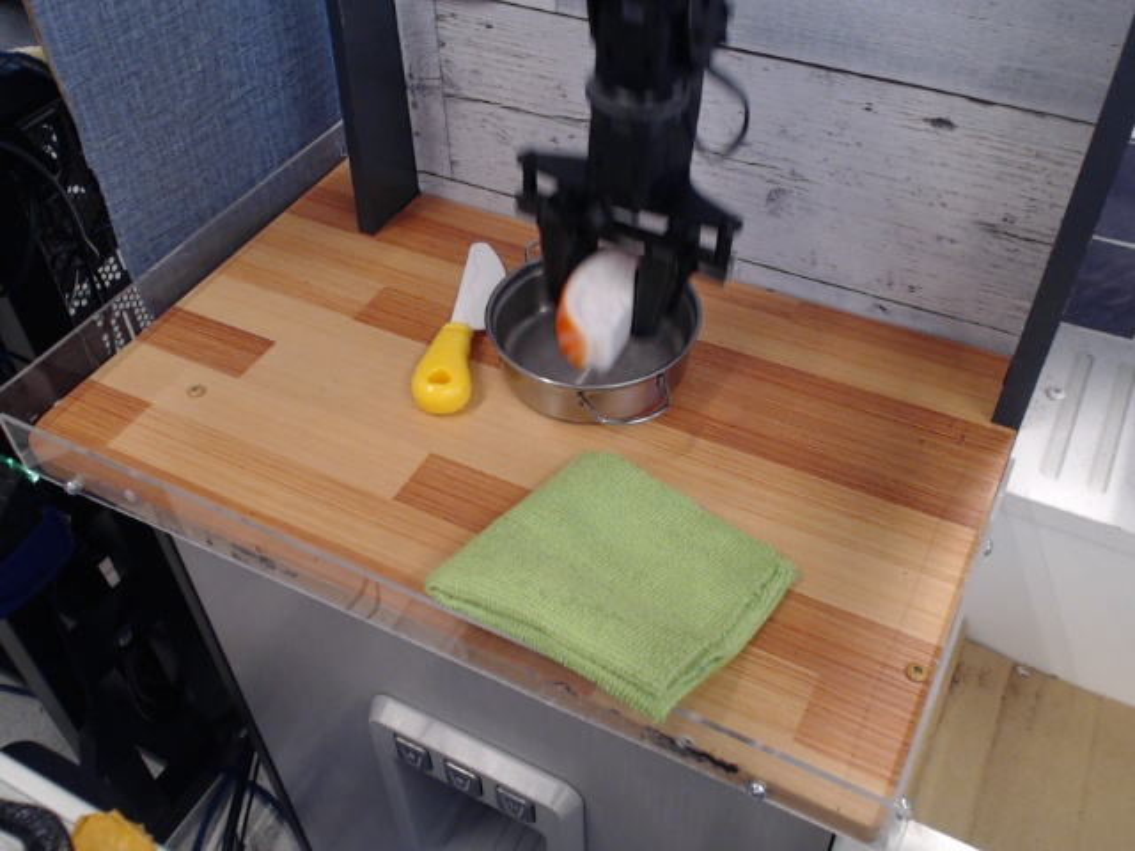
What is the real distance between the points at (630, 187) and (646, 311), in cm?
5.7
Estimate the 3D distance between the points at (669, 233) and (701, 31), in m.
0.084
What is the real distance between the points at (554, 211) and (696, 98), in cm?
7.4
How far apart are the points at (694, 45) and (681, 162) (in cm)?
7.1
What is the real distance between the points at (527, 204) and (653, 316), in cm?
7.5
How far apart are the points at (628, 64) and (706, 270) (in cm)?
9.1
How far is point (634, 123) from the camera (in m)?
0.412
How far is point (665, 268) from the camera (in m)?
0.444
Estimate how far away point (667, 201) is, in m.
0.441
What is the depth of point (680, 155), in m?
0.449
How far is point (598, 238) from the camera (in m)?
0.465
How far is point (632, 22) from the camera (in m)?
0.387
